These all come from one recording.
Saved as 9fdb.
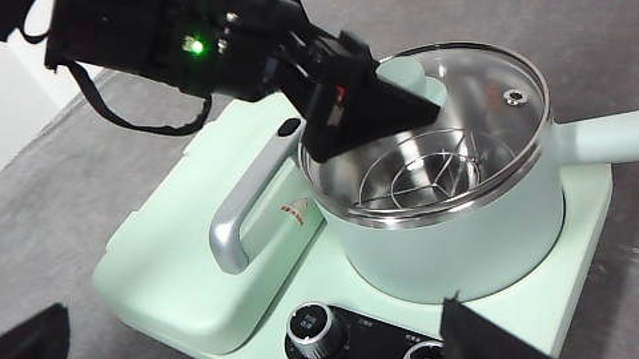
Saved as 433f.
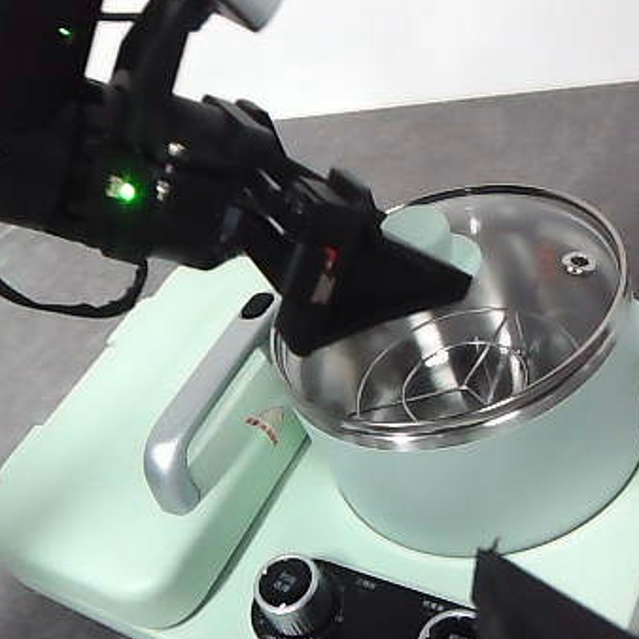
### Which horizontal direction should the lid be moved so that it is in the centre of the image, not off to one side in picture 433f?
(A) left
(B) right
(A)

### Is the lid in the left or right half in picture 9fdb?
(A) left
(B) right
(B)

